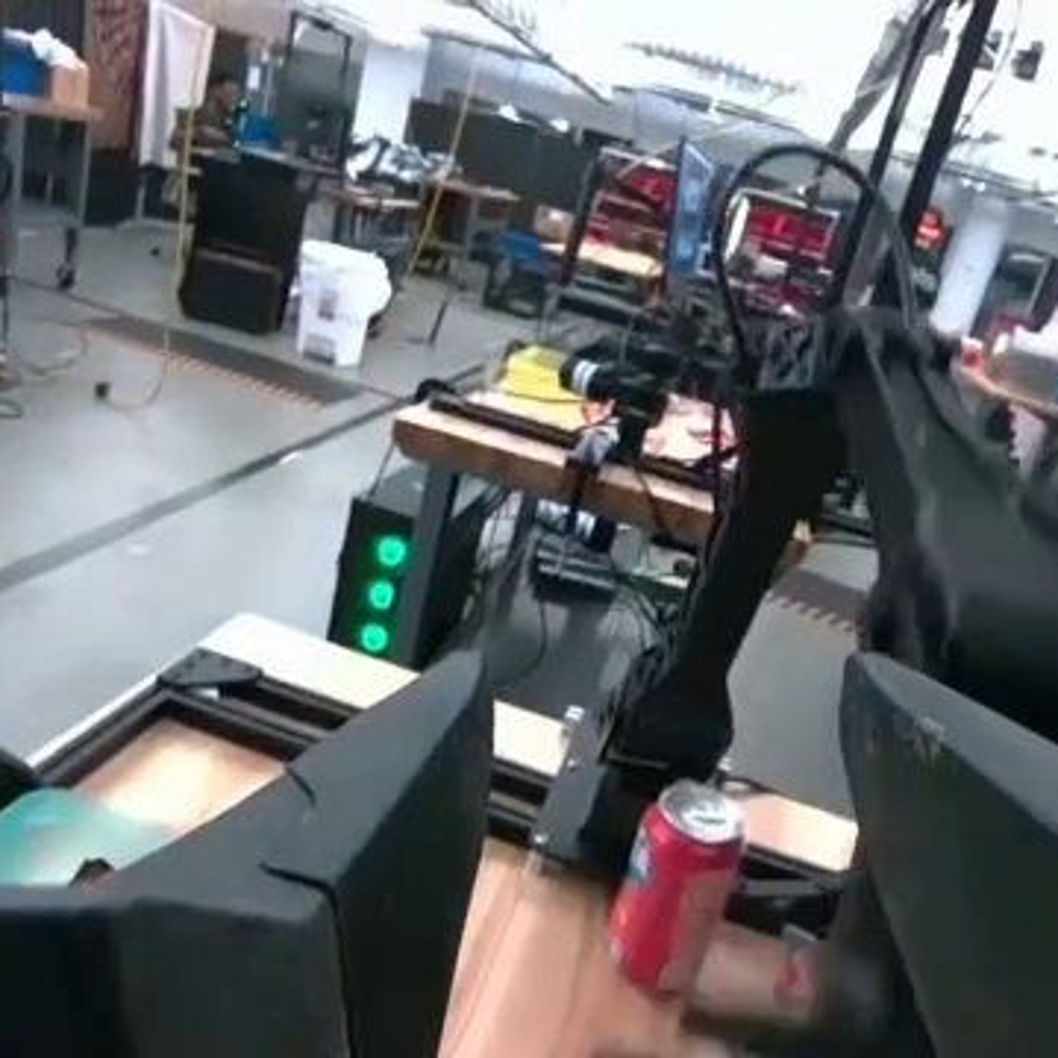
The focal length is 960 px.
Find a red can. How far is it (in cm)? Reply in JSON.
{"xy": [686, 853], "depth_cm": 57.1}
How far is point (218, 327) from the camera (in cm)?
554.5
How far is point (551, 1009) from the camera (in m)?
0.575
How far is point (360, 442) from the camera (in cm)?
432.9
